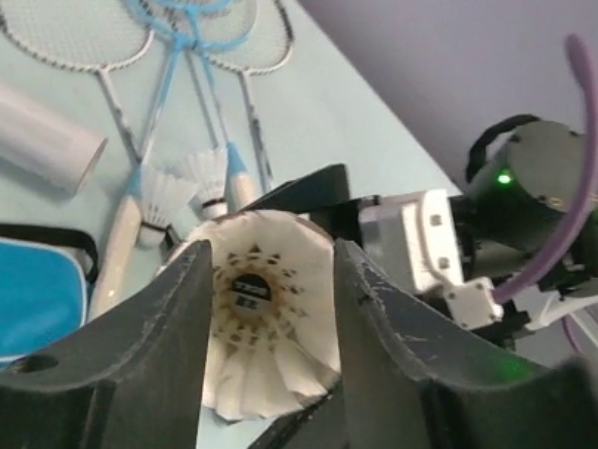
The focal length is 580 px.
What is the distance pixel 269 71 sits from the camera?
0.798 m

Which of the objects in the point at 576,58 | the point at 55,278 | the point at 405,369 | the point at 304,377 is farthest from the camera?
the point at 55,278

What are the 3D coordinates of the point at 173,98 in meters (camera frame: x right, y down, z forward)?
(-0.155, -0.156, 0.697)

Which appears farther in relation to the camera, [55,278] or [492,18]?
[492,18]

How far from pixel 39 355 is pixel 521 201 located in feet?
0.879

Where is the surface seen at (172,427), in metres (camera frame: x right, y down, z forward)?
(-0.023, 0.036, 0.103)

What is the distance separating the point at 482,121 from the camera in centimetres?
88.6

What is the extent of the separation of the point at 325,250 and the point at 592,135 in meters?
0.144

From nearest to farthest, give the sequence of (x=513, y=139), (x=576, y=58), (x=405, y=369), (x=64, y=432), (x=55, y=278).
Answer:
(x=64, y=432), (x=405, y=369), (x=576, y=58), (x=513, y=139), (x=55, y=278)

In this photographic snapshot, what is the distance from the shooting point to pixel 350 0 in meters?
0.926

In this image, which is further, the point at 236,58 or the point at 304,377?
the point at 236,58

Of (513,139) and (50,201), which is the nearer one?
(513,139)

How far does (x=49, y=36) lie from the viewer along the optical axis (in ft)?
2.123

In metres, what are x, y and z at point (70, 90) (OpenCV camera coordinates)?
(-0.258, -0.151, 0.630)

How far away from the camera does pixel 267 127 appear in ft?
2.467

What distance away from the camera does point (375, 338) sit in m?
0.096

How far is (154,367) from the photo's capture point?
0.289 feet

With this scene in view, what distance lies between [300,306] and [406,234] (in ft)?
0.268

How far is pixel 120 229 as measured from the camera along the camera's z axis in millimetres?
563

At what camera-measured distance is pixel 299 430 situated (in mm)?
588

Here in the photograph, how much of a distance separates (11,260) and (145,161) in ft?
0.601

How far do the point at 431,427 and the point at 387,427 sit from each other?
2.7 centimetres
